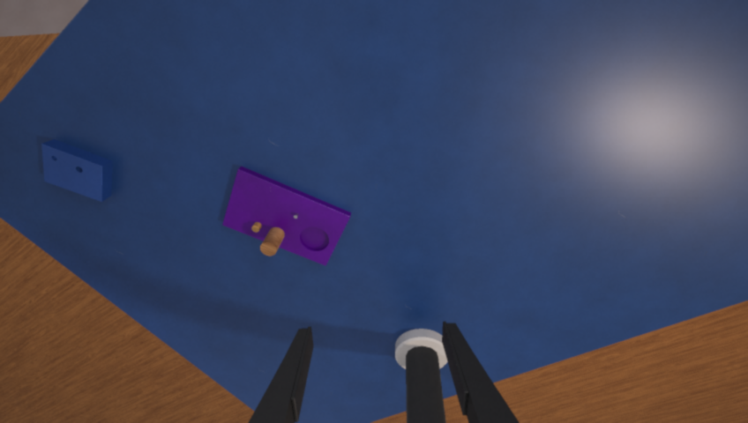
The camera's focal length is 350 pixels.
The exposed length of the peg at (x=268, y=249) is 3.7 centimetres.
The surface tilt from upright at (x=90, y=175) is 90°.
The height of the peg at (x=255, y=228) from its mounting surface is 0.9 centimetres.
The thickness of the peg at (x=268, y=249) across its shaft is 2.2 centimetres.
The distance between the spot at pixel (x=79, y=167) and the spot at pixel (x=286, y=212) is 27.2 centimetres.
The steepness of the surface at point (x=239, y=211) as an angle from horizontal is 0°.
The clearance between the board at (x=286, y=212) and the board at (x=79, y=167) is 15.8 centimetres.
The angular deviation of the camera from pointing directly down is 30°.
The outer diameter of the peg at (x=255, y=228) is 1.1 centimetres.
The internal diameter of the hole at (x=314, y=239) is 4.1 centimetres.
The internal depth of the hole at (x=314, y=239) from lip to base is 0.7 centimetres.
